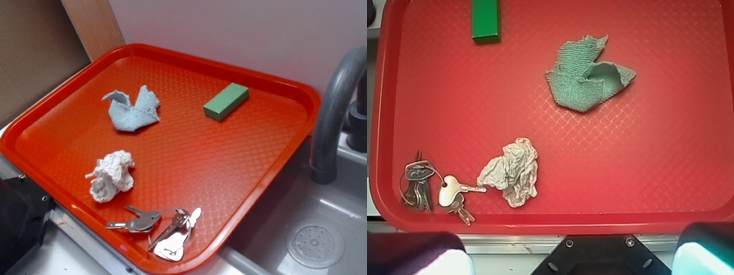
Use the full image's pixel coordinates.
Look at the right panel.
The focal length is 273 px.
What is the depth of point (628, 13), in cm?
31.5
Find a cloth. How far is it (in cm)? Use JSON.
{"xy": [583, 82], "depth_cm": 29.9}
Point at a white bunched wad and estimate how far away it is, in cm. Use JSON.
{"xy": [513, 170], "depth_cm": 28.6}
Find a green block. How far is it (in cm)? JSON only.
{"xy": [486, 15], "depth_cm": 30.9}
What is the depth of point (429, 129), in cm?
30.1
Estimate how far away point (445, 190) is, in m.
0.284
